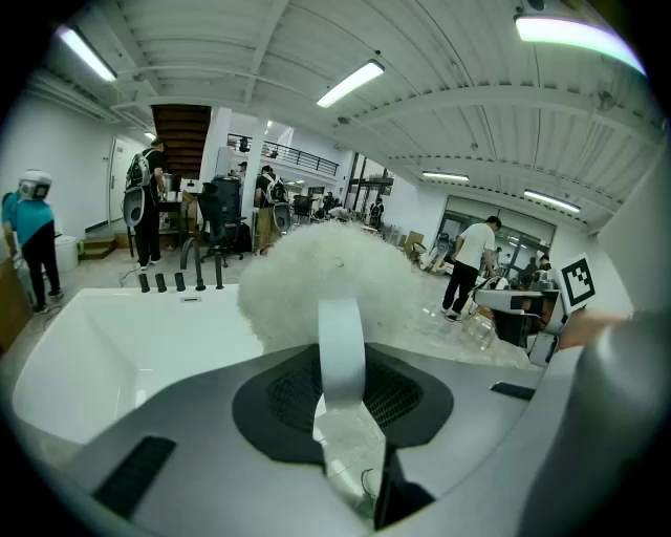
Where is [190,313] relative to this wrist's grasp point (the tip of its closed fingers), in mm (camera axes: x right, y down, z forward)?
(-728, 176, 499)

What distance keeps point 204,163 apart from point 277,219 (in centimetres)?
181.1

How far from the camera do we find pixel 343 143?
10.076ft

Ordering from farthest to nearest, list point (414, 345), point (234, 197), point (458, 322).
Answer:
1. point (234, 197)
2. point (458, 322)
3. point (414, 345)

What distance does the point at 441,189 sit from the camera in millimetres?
4426

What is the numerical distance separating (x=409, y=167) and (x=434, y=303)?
395.7cm

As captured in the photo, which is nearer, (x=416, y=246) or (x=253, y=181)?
(x=253, y=181)

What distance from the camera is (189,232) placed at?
2193 mm

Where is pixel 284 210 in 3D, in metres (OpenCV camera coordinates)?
(-0.810, -0.914, 2.397)

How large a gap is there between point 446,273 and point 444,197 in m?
2.515

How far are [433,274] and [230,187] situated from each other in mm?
5436

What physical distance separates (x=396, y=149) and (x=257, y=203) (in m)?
3.321

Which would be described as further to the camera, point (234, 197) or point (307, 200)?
point (307, 200)

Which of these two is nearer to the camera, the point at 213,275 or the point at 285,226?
the point at 213,275

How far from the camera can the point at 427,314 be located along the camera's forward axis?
2.029m

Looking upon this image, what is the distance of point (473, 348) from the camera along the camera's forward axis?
4.699 feet

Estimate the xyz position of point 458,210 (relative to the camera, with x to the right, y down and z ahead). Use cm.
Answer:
(401.1, -185.1, 422.1)

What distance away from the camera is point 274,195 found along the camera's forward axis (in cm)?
226.8

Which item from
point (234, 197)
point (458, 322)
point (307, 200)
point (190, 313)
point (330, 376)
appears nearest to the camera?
point (330, 376)

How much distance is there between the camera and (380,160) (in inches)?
149.15

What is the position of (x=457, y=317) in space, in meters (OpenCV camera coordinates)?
(1.867, 0.766, 2.005)

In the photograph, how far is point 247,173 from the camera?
2343 millimetres

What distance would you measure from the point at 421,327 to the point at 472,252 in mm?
1205

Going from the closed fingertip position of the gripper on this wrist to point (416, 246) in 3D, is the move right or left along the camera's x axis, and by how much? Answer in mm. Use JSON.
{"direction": "right", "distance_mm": 2671}

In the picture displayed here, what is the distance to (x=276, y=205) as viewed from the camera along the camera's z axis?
2272 mm

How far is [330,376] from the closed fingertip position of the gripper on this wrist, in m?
0.034

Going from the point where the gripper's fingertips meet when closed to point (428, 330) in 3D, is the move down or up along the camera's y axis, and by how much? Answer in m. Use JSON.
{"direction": "down", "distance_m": 0.707}
